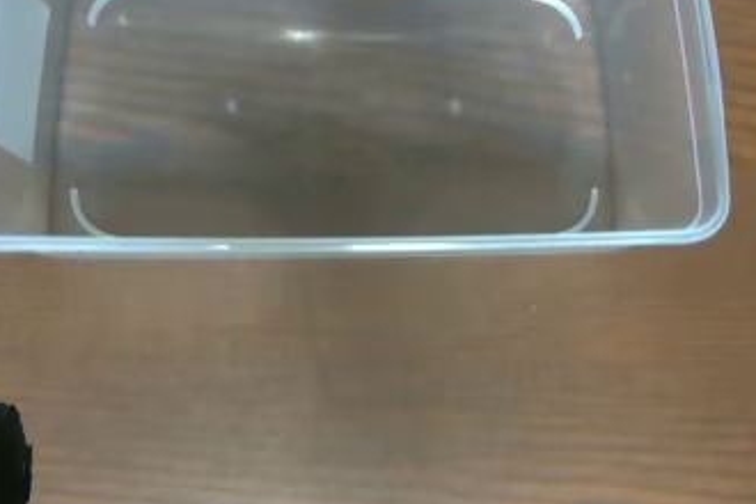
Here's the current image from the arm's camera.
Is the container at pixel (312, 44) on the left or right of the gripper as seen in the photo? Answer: Left
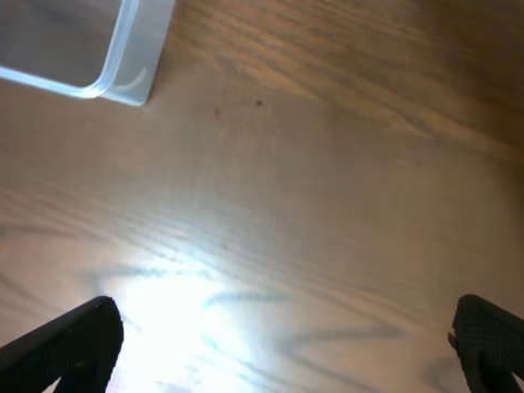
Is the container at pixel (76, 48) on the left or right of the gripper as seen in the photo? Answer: Left
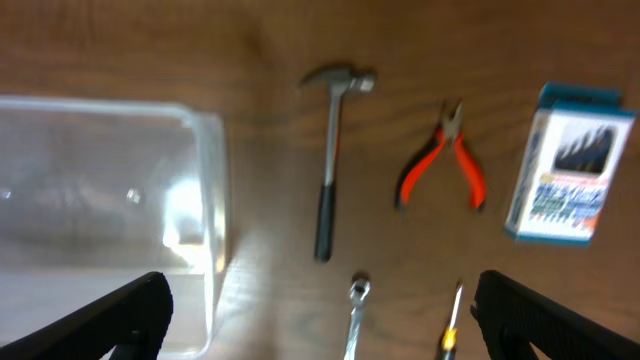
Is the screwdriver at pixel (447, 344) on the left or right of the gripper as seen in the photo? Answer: Right
